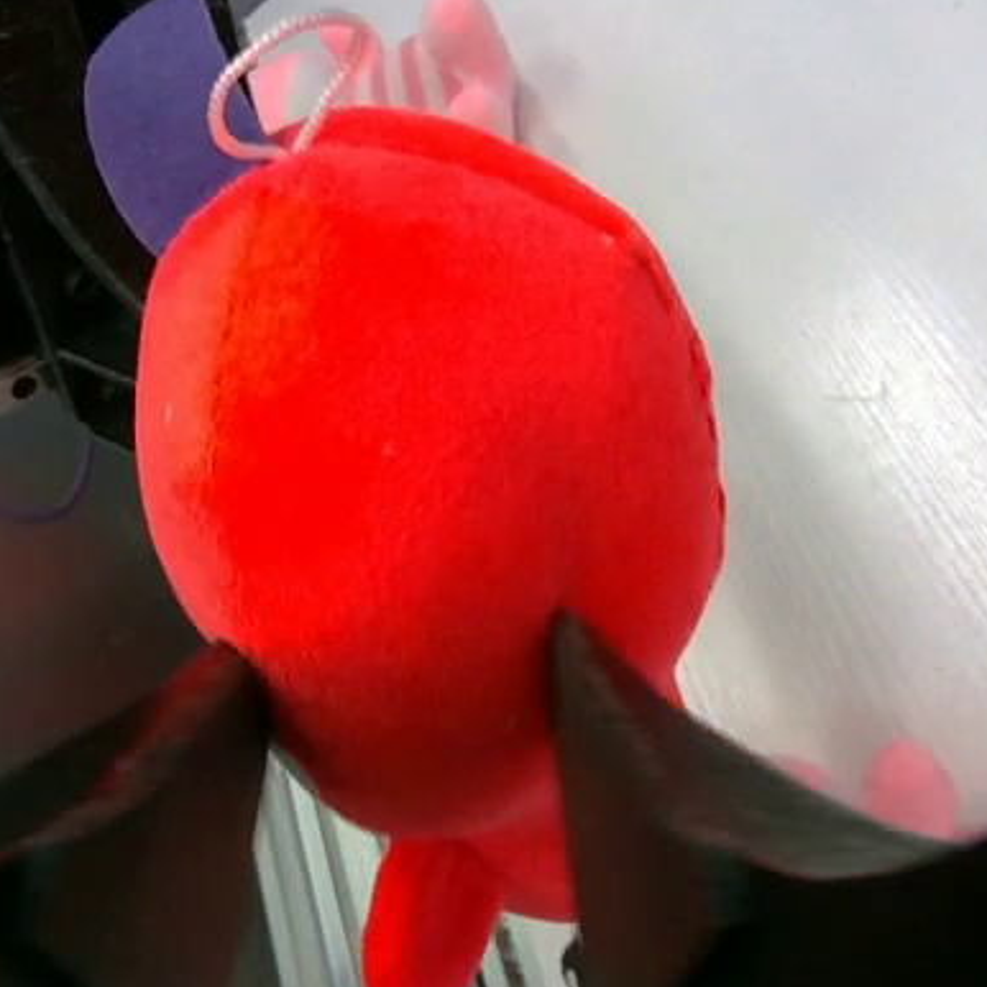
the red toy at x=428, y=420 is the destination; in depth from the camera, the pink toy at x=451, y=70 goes closer
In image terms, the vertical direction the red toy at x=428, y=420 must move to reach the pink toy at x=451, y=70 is up.
